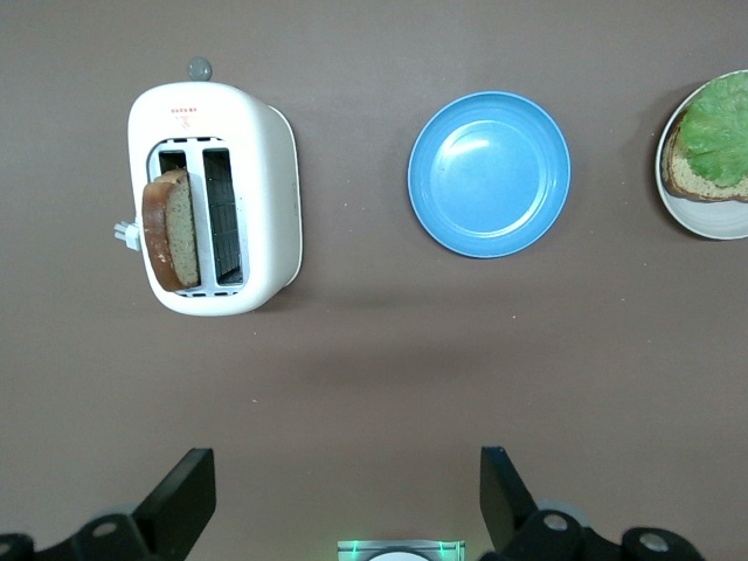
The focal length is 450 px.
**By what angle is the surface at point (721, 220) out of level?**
15°

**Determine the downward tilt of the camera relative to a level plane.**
78°

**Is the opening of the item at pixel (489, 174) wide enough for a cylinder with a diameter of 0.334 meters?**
nope

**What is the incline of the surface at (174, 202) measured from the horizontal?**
88°

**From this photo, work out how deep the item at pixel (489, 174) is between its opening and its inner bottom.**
0.014 meters

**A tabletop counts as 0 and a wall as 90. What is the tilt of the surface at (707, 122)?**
8°

